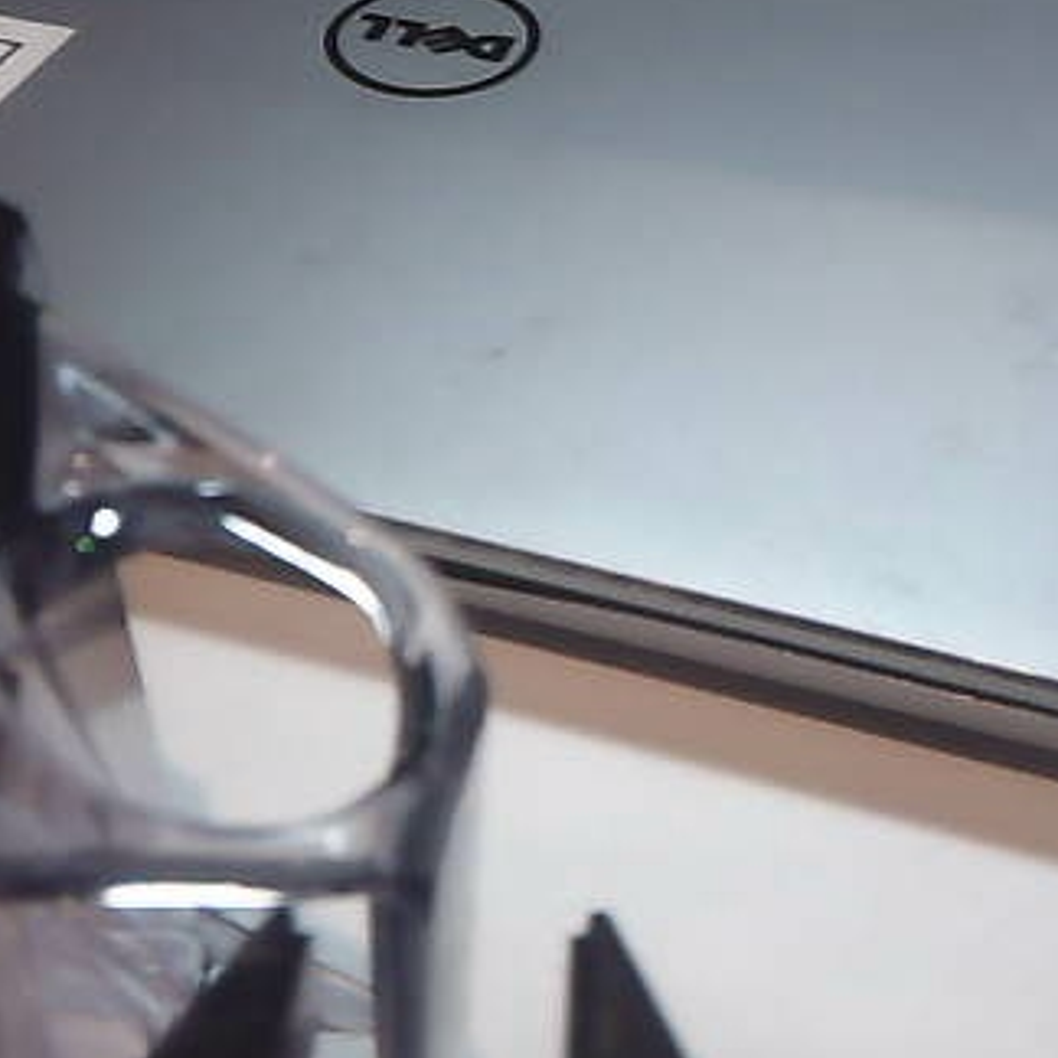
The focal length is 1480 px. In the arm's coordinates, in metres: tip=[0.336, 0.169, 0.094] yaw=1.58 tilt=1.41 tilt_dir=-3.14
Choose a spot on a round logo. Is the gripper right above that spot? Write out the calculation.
Round logo: at (432, 37)
Where the gripper would land: below the image
Error right in the image ≈ -0.023 m
Error up in the image ≈ 0.204 m
Image right, in the arm's axes = (cos(yaw), sin(yaw)) = (cos(1.58), sin(1.58)) = (-0.009, 1.000)
Image up, in the arm's axes = (-sin(yaw), cos(yaw)) = (-1.000, -0.009)
Move = error right × image right + error up × image up = -0.023 × (-0.009, 1.000) + 0.204 × (-1.000, -0.009) = (-0.204, -0.025) m
New position = tip + move = (0.336, 0.169) + (-0.204, -0.025) = (0.132, 0.144) m
Distance to move = √((-0.204)² + (-0.025)²) = 0.206 m
Lined up (within 0.02 m)? 0.206 ≥ 0.02, so no
